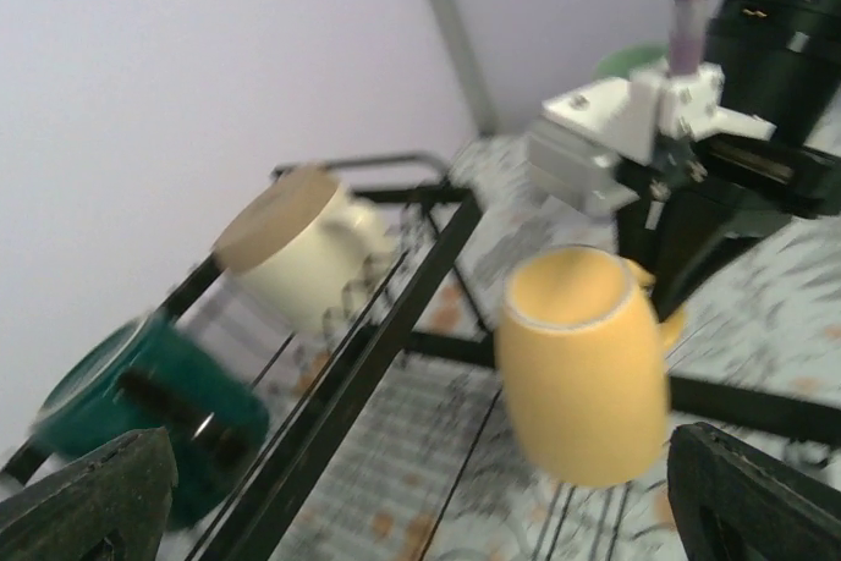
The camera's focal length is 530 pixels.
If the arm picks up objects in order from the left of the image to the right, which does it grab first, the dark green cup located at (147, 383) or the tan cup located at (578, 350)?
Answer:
the dark green cup
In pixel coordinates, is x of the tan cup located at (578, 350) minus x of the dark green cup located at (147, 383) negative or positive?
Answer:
positive
